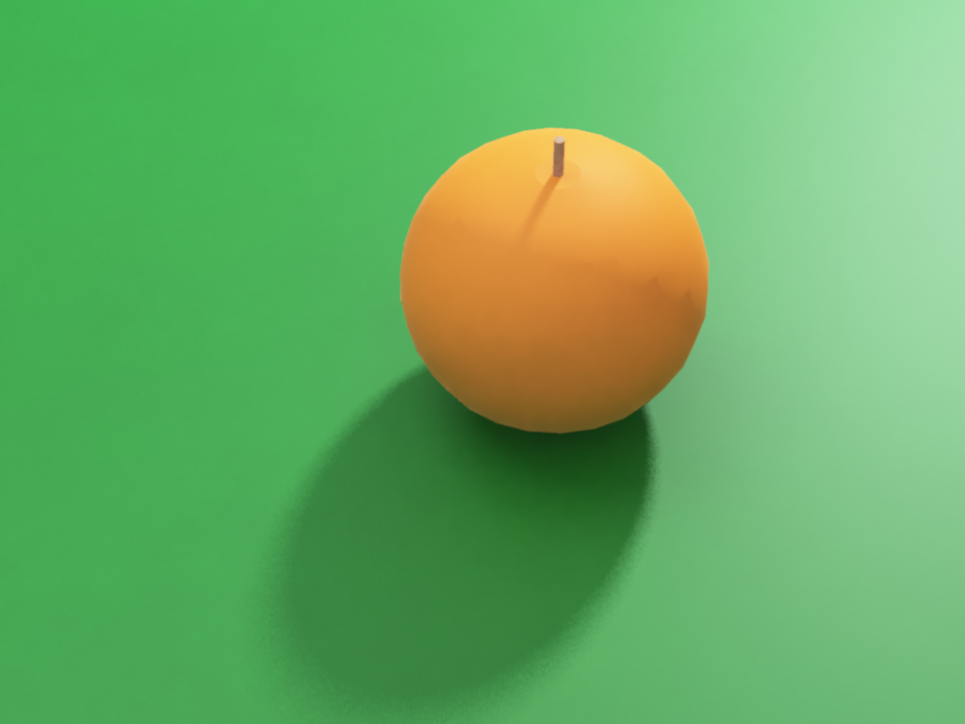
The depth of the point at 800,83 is 0.760 meters.
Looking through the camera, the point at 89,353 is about 0.684 meters away.
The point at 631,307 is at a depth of 0.623 meters.
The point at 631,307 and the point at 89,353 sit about 0.144 meters from each other.
